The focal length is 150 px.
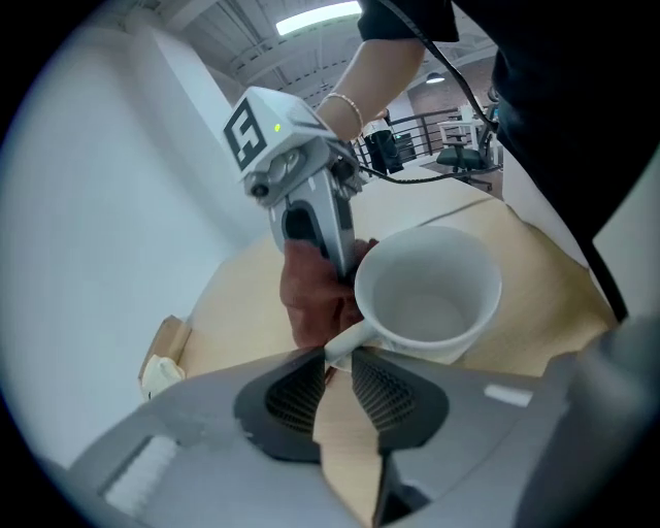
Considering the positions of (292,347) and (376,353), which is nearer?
(376,353)

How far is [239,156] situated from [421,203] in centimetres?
33.9

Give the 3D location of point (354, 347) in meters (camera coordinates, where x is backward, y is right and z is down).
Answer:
(-0.102, 0.016, 0.057)

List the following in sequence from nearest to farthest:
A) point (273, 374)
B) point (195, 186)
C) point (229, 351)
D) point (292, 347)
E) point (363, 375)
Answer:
point (273, 374) < point (363, 375) < point (292, 347) < point (229, 351) < point (195, 186)

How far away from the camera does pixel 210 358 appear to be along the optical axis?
0.893ft

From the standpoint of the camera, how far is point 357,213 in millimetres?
406

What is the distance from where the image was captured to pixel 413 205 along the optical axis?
1.015 feet

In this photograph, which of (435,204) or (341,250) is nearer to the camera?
(341,250)

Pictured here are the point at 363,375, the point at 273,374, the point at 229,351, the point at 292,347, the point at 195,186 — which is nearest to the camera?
the point at 273,374

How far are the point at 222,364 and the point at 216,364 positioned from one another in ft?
0.09

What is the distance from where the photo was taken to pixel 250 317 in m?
0.31

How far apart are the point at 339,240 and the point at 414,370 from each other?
0.337 ft

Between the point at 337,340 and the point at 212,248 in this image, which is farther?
the point at 212,248

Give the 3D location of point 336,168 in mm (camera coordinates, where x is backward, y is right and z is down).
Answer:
(-130, 5, -90)

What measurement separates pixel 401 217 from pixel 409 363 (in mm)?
297

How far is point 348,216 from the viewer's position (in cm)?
13.4

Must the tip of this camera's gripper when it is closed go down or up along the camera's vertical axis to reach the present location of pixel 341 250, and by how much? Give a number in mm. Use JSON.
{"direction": "up", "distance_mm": 67}

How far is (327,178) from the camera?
0.390 ft

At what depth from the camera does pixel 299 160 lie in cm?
11.7

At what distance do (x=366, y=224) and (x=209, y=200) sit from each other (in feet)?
3.09

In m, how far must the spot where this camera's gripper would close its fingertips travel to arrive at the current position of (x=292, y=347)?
0.14

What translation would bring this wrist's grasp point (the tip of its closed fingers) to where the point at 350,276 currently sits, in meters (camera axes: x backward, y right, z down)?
(-0.024, 0.008, -0.044)

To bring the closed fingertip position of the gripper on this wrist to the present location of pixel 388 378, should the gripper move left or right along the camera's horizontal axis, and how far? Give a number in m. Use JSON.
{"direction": "right", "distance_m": 0.020}

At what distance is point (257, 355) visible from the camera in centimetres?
22.7

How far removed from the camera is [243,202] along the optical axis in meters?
0.84

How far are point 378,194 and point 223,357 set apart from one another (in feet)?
1.88

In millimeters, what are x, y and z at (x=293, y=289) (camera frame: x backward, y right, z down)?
(-124, -31, 19)
